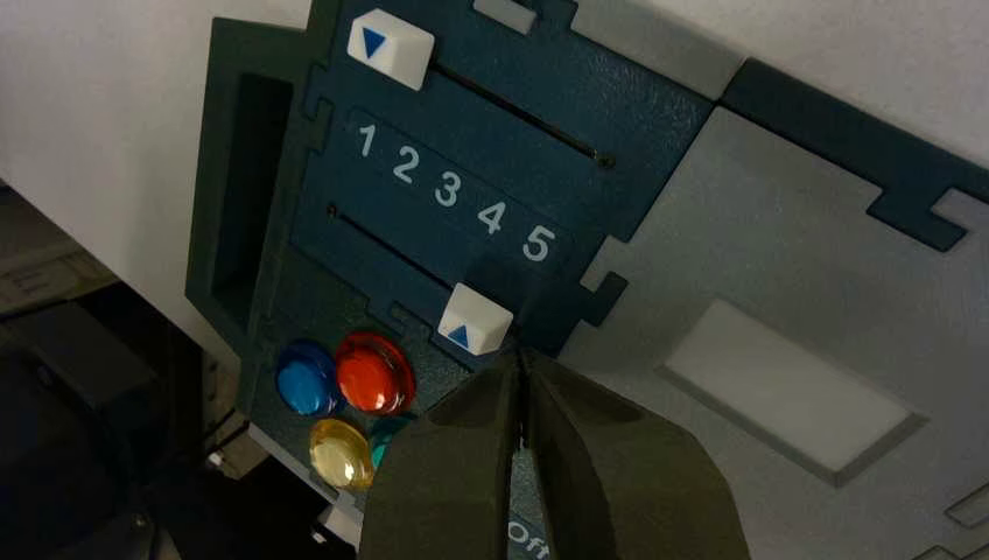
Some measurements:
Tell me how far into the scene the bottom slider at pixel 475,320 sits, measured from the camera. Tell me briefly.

Approximately 0.139 m.

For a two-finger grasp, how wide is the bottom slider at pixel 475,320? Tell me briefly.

Around 0.019 m across.

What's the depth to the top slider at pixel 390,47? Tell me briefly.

The top slider at pixel 390,47 sits about 0.119 m away.

